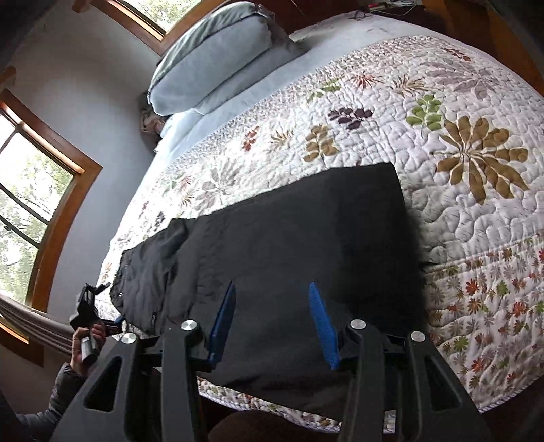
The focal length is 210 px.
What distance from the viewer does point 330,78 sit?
1.302 feet

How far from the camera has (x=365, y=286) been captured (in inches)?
5.73

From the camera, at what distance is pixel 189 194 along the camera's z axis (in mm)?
545

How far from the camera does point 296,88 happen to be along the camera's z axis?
1.562 feet

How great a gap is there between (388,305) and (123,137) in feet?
7.387

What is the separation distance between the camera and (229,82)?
0.758 meters

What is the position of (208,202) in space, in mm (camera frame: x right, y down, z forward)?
(-142, -67, 453)

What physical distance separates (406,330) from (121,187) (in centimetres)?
199.5

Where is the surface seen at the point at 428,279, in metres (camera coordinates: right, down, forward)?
(0.138, 0.042, 0.142)

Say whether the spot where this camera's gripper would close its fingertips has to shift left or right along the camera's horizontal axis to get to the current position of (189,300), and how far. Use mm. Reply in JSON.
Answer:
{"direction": "left", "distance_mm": 124}

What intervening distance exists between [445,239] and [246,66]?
37.36 inches

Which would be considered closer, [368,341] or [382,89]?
[368,341]

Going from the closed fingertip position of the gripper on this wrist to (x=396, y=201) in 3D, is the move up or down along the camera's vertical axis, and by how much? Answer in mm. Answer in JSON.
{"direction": "up", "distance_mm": 64}

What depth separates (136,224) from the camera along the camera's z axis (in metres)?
0.741

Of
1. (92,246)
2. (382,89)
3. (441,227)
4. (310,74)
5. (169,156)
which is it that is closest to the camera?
(441,227)

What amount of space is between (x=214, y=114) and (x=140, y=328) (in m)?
0.907

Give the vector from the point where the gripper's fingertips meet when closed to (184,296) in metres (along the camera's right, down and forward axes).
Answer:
(-0.137, 0.066, 0.168)

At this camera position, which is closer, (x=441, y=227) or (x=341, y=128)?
(x=441, y=227)

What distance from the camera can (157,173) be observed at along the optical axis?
928mm

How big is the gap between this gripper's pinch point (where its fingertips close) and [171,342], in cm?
7.6

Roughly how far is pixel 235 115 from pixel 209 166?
261 mm

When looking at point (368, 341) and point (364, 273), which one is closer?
point (368, 341)

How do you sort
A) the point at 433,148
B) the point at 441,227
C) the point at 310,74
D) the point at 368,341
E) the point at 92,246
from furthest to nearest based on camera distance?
1. the point at 92,246
2. the point at 310,74
3. the point at 433,148
4. the point at 441,227
5. the point at 368,341

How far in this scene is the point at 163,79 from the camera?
0.717 m

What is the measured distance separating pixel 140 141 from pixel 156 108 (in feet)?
3.819

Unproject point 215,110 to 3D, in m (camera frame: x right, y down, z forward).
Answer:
(-0.280, -0.604, 0.888)

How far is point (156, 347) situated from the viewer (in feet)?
0.214
